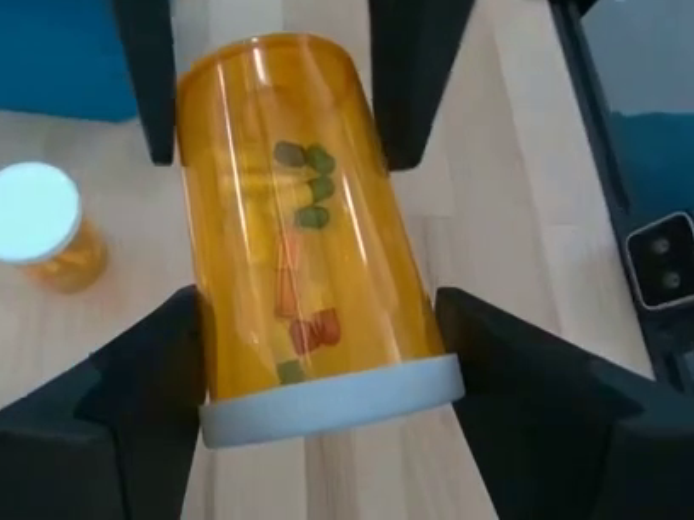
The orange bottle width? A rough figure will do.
0.04m.

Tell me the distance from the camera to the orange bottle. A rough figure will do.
0.09m.

